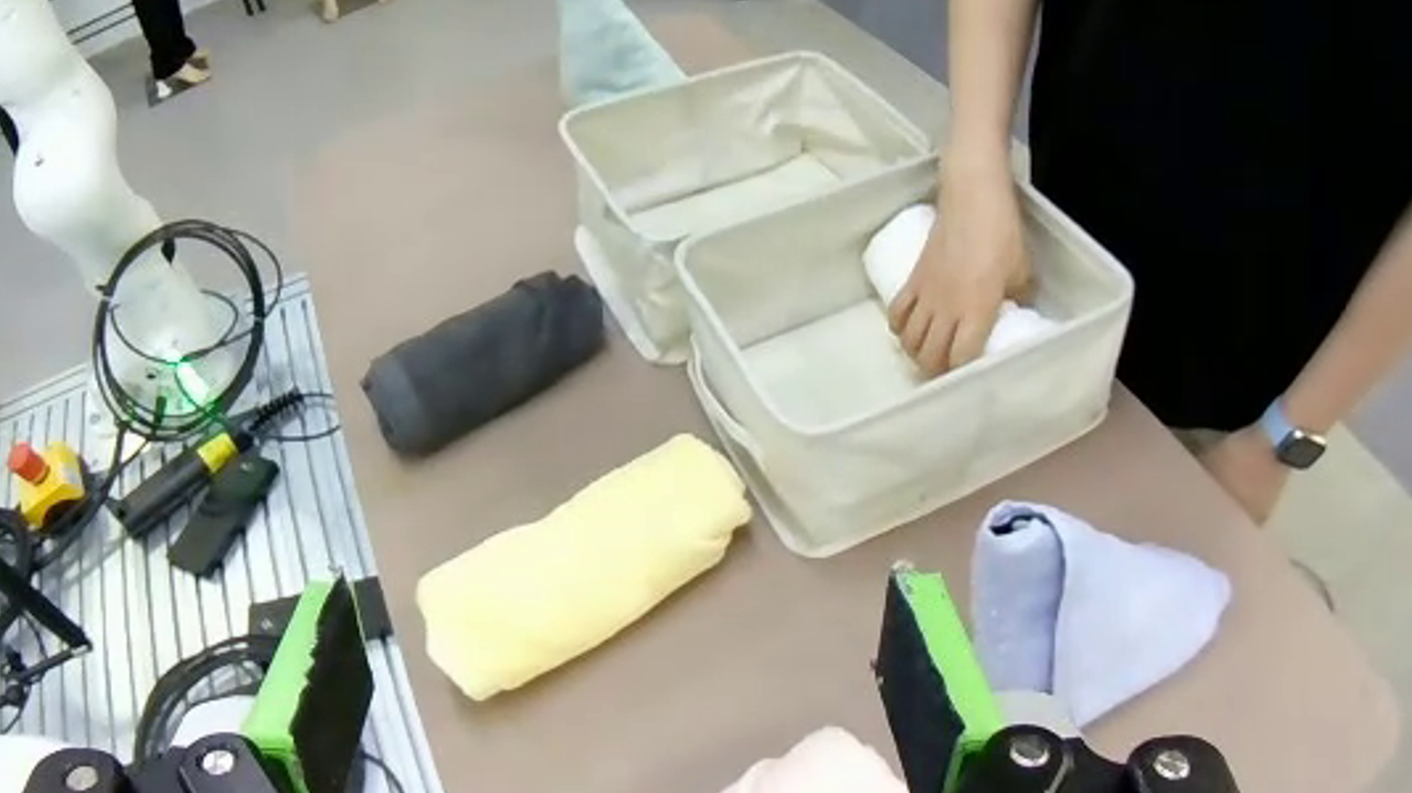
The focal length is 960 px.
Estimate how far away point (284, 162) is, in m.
2.865
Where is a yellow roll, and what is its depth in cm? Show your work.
Pixel: (553, 585)
Edge pixels: (429, 653), (741, 485)
Size in pixels = √((741 − 429)² + (653 − 485)²) = 354 px
Actual size ≈ 23.5 cm
Depth = focal length × actual size / size in pixels = 960 × 23.5 / 354 = 63.7 cm
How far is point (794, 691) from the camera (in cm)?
58.7
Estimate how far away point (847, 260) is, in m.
0.790
